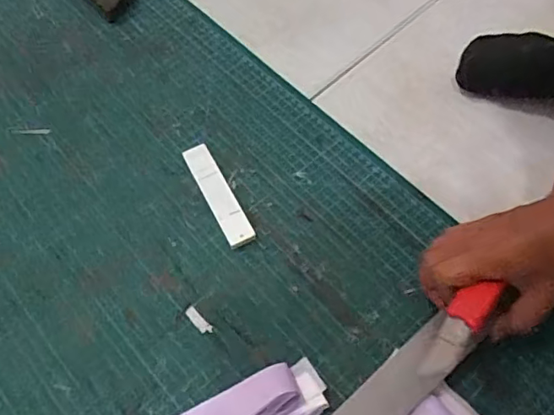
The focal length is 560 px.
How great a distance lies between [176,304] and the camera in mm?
492

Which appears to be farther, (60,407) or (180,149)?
(180,149)

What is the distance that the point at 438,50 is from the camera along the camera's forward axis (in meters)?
0.639

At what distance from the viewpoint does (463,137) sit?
57.6 cm

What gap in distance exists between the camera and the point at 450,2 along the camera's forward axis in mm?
665

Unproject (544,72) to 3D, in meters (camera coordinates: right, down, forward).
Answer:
(0.269, -0.137, 0.565)

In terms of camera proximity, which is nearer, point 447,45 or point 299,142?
point 299,142

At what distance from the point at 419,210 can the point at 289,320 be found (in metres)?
0.165

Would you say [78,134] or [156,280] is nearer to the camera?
[156,280]

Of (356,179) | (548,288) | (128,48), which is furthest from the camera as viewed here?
(128,48)

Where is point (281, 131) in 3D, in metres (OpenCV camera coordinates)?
(0.005, -0.080, 0.586)

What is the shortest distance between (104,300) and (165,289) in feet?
0.176

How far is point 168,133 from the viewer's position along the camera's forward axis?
1.898ft

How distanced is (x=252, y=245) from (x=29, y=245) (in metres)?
0.207

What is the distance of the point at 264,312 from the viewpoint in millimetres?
485

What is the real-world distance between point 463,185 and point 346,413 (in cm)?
25.4

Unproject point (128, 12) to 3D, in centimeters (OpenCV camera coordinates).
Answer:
(-17.6, -23.3, 66.7)

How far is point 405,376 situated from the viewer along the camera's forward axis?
1.450 ft

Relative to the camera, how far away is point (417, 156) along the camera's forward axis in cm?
56.7

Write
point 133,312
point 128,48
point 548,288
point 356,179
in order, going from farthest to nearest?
1. point 128,48
2. point 356,179
3. point 133,312
4. point 548,288

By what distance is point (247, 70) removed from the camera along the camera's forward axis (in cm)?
62.3

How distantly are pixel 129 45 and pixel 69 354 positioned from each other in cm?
35.3

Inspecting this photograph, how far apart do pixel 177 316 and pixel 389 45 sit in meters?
0.389
